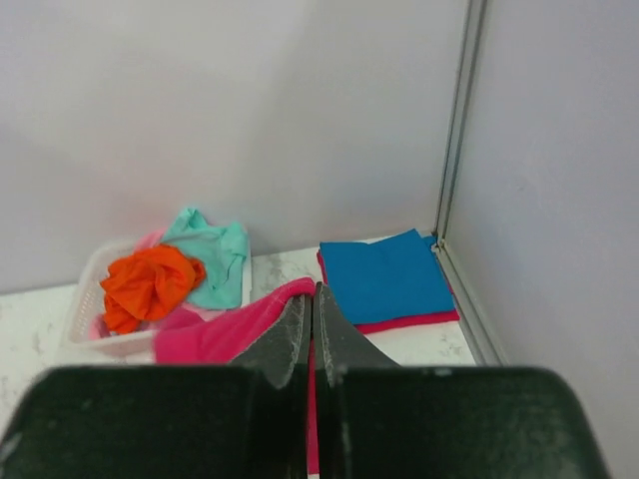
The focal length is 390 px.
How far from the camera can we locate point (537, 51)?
508 mm

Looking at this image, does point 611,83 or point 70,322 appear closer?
point 611,83

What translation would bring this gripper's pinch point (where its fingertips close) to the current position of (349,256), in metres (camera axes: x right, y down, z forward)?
(0.069, 0.014, 0.671)

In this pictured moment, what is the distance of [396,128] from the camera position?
757 mm

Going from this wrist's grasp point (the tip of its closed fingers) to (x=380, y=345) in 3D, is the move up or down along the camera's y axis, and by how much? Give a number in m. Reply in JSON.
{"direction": "down", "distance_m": 0.179}

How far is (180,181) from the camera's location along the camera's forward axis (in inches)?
30.81

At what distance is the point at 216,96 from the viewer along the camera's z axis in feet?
2.21

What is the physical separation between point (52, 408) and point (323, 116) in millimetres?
733

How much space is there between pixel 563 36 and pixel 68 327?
2.923ft

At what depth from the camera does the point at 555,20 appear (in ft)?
1.53

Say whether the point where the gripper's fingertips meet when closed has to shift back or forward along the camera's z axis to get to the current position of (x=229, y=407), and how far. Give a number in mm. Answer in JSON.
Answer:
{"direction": "back", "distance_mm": 117}

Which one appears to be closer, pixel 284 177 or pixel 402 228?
pixel 284 177

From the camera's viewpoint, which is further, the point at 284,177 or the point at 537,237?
the point at 284,177

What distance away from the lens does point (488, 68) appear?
2.068 ft

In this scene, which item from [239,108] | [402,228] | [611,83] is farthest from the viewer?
[402,228]

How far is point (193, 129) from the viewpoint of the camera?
2.332 feet

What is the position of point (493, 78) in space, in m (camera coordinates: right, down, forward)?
(0.281, -0.259, 0.618)

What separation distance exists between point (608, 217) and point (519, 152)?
0.18 metres

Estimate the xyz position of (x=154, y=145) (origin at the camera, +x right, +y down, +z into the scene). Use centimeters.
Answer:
(-30.4, -17.8, 72.3)

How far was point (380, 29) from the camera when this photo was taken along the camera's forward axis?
629 mm

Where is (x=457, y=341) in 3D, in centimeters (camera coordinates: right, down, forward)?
(26.3, 19.0, 72.9)

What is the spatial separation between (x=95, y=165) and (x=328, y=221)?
0.49 m

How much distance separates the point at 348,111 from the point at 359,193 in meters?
0.20

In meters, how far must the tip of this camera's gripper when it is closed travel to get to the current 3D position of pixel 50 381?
0.12

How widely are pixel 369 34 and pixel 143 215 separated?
571mm

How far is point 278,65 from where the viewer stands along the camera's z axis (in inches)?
25.63

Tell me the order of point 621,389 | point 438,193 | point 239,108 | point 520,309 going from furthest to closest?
point 438,193 → point 239,108 → point 520,309 → point 621,389
